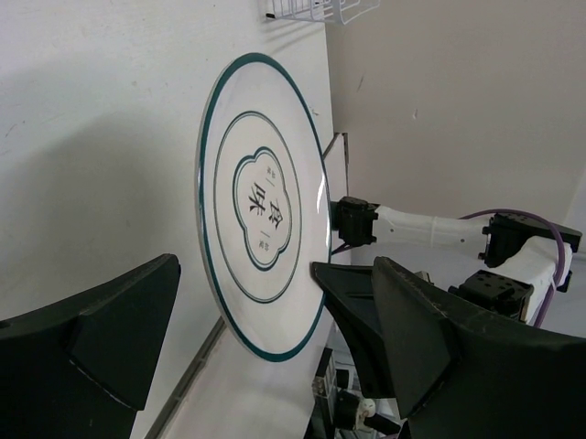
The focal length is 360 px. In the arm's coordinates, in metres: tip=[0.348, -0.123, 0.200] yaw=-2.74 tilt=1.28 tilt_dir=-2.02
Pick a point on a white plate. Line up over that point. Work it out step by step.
White plate: at (261, 183)
Spot straight below the gripper: (221, 256)
Error right in the picture ≈ 0.061 m
Error up in the picture ≈ 0.027 m
Picture right, in the arm's axes = (cos(yaw), sin(yaw)) = (cos(-2.74), sin(-2.74)) = (-0.920, -0.391)
Picture up, in the arm's axes = (-sin(yaw), cos(yaw)) = (0.391, -0.920)
Move = error right · picture right + error up · picture up = 0.061 · (-0.920, -0.391) + 0.027 · (0.391, -0.920) = (-0.046, -0.049) m
New position = tip + move = (0.348, -0.123) + (-0.046, -0.049) = (0.302, -0.172) m
Length of the move = √((-0.046)² + (-0.049)²) = 0.067 m
Already lined up (within 0.02 m)? 0.067 ≥ 0.02, so no
